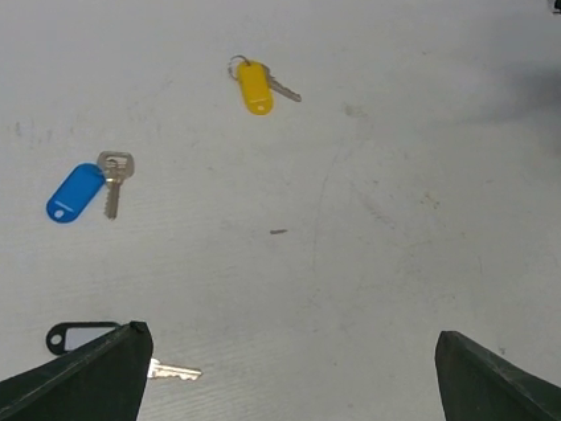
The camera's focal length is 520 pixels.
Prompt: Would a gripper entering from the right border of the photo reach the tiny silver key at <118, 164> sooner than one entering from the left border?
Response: no

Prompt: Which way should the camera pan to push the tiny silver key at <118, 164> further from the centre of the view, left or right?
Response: right

